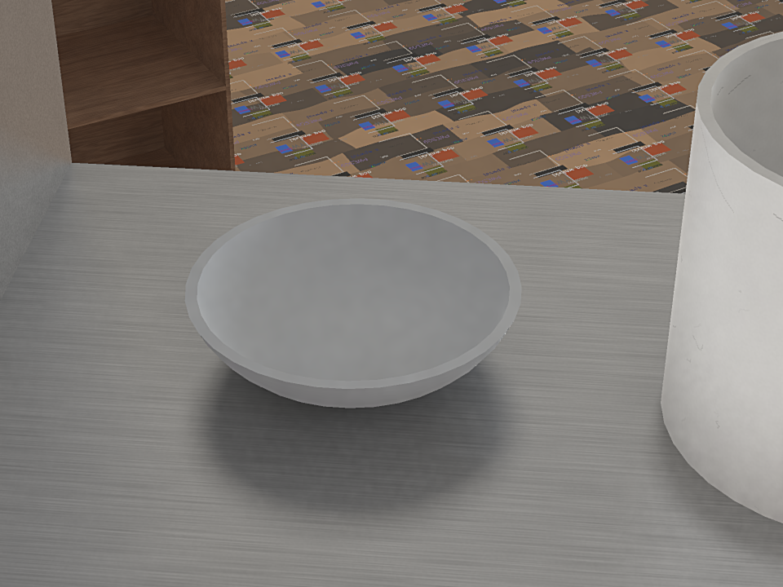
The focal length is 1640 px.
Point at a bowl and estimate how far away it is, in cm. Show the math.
Pixel: (353, 300)
Endpoints: (187, 309), (520, 297)
Size in pixels = sqrt((520 - 187)^2 + (309 - 297)^2) = 333 px
True size: about 8.3 cm
Distance from the camera = focal length * true size / size in pixels = 1640 * 8.3 / 333 = 40.9 cm
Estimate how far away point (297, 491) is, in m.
0.381
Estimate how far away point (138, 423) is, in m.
0.402
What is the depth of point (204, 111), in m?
2.143
